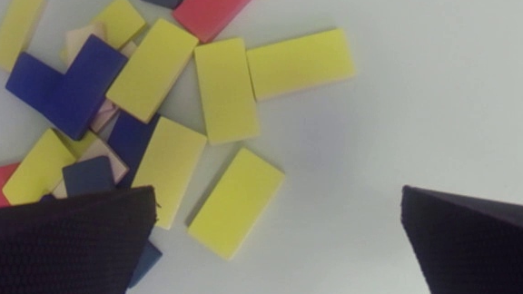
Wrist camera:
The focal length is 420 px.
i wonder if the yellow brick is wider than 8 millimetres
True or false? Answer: True.
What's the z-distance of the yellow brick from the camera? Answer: 159 millimetres.
